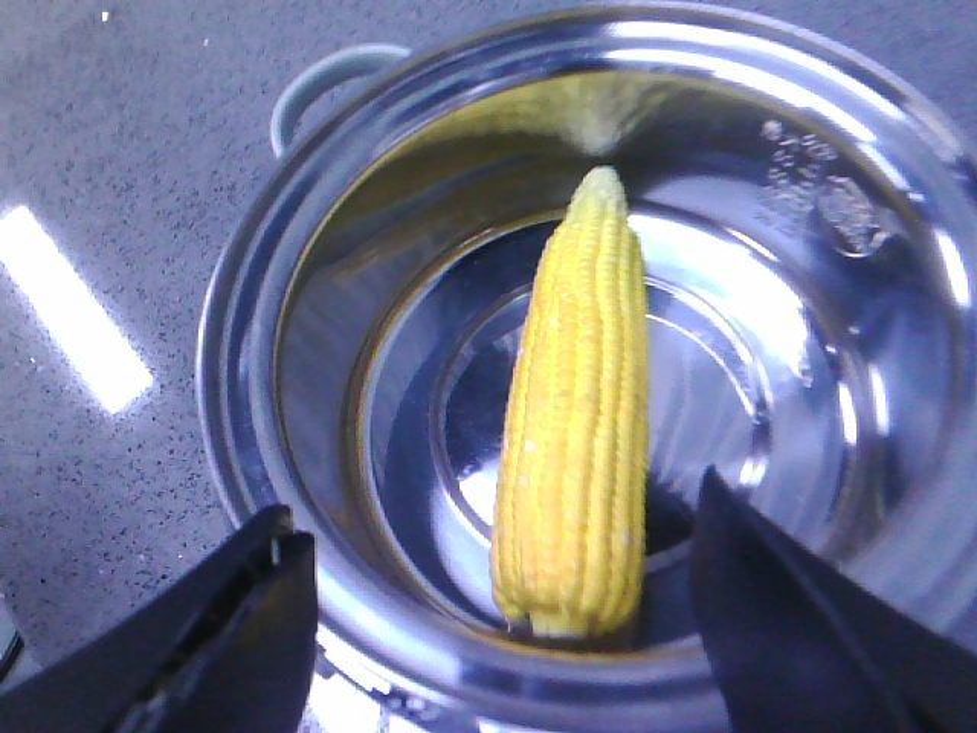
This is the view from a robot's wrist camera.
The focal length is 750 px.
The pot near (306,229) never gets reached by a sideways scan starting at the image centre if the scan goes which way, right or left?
Right
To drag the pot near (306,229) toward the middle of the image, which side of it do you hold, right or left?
Right
